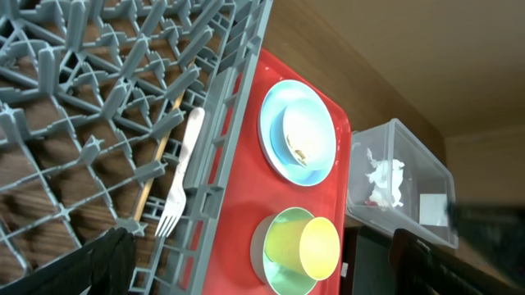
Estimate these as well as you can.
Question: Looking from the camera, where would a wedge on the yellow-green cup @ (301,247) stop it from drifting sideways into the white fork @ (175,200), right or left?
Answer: Left

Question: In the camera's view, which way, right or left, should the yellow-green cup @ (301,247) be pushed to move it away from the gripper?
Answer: Right

